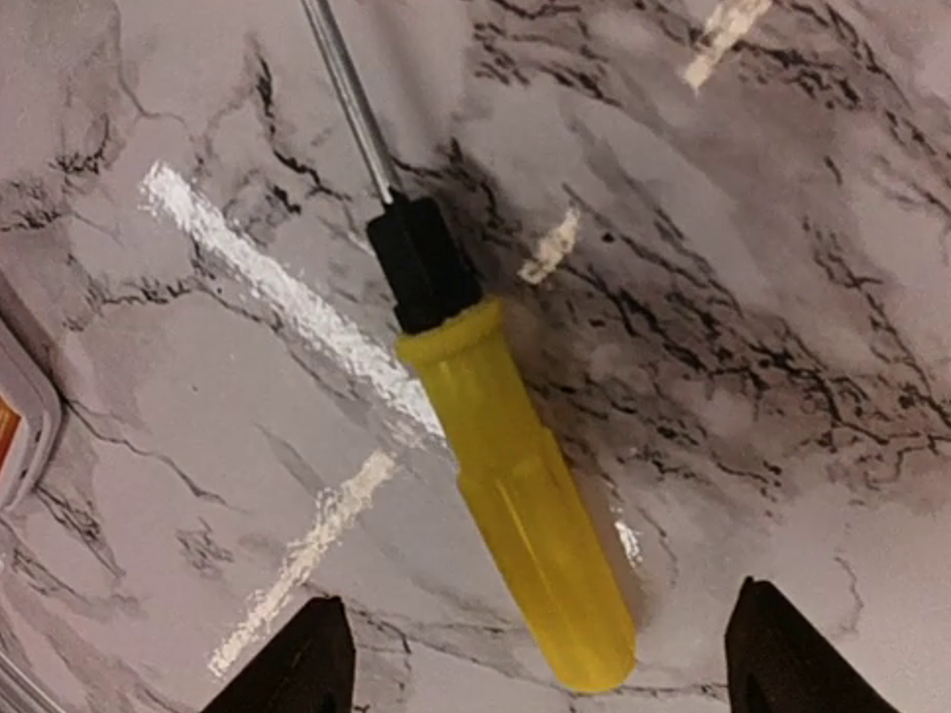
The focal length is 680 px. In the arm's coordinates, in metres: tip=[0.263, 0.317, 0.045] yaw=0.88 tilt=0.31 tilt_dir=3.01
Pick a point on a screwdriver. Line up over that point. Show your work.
Screwdriver: pixel (515, 486)
Spot straight below the gripper: (552, 571)
Gap right in the image ≈ -0.006 m
Gap up in the image ≈ 0.017 m
Image right, in the arm's axes = (cos(yaw), sin(yaw)) = (cos(0.88), sin(0.88)) = (0.637, 0.771)
Image up, in the arm's axes = (-sin(yaw), cos(yaw)) = (-0.771, 0.637)
Move = gap right × image right + gap up × image up = -0.006 × (0.637, 0.771) + 0.017 × (-0.771, 0.637) = (-0.017, 0.006) m
New position = tip + move = (0.263, 0.317) + (-0.017, 0.006) = (0.246, 0.323) m
Distance to move = √((-0.017)² + 0.006²) = 0.018 m
Lined up before the move (within 0.02 m)? 0.018 < 0.02, so yes
